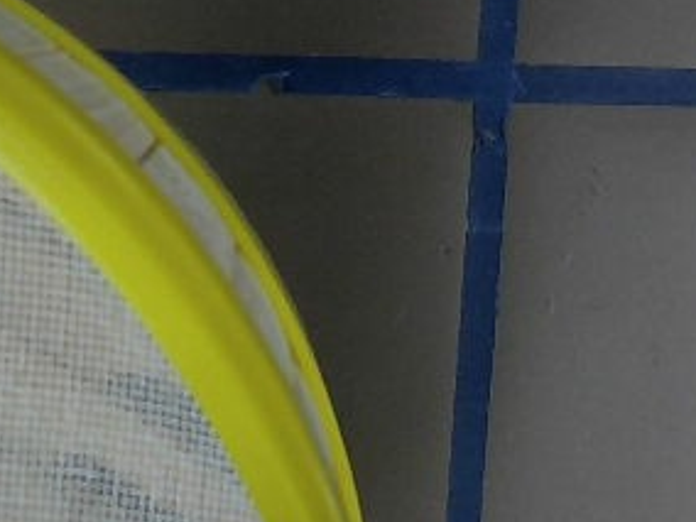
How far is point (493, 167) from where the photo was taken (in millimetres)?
308

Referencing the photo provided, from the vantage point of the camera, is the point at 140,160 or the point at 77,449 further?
the point at 77,449

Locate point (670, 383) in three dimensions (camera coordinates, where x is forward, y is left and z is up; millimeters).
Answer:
(325, -90, -35)

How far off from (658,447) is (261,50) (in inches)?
6.19

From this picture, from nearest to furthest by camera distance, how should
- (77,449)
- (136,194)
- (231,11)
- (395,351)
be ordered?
(136,194)
(77,449)
(231,11)
(395,351)

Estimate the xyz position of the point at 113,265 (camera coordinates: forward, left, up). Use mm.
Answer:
(112, 23, 0)

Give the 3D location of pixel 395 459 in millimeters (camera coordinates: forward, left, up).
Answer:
(319, -13, -56)

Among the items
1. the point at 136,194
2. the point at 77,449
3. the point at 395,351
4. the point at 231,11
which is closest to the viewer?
the point at 136,194

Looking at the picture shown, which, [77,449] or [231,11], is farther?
[231,11]

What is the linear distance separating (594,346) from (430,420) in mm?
50

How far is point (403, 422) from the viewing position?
12.50 inches

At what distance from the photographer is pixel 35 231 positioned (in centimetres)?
13.7

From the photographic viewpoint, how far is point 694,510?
0.333 metres

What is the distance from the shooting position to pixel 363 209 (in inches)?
12.02

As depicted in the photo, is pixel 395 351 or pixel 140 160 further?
pixel 395 351

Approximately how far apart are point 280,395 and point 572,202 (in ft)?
0.686

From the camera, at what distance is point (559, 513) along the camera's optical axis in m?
0.328

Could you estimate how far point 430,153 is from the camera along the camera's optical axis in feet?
1.001

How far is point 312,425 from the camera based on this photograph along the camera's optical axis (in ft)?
0.403

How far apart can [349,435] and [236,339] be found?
0.206 m

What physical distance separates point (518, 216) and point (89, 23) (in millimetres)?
123

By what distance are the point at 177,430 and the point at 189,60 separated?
0.169 meters

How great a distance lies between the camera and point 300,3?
11.57 inches
